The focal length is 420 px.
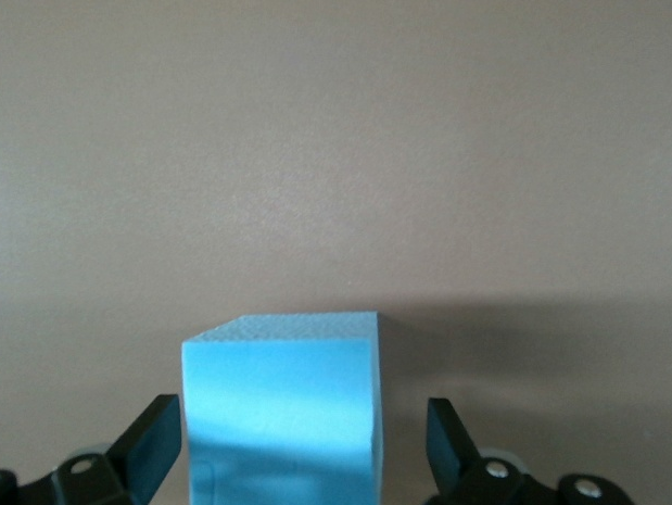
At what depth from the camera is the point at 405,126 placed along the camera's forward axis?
0.181 metres

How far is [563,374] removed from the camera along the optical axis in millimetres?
172

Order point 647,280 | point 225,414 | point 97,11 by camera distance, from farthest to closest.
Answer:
point 97,11
point 647,280
point 225,414

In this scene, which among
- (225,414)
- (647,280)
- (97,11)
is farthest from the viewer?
(97,11)

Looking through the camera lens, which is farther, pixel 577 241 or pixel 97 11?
pixel 97 11

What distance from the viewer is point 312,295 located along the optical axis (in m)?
0.184

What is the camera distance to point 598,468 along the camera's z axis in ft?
0.558

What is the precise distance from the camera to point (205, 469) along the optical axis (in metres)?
0.120

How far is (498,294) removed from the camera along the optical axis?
175 millimetres

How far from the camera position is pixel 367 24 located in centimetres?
18.3

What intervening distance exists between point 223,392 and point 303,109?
0.408 feet

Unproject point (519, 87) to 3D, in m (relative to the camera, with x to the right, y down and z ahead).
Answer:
(0.077, -0.069, 0.175)

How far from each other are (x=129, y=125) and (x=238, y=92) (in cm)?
5.4

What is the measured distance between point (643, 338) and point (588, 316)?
0.022 m

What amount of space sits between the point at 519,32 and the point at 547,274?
102 millimetres

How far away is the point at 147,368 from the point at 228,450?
0.092 metres

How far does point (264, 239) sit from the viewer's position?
187 millimetres

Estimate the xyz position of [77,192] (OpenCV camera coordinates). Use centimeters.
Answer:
(-12.3, -2.8, 19.7)

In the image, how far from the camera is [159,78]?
0.636 ft

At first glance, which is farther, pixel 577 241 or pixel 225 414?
pixel 577 241

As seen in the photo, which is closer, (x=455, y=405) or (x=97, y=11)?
(x=455, y=405)

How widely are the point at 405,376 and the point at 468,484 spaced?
0.079 m

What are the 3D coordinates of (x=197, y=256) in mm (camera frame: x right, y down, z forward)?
(-63, 2, 190)
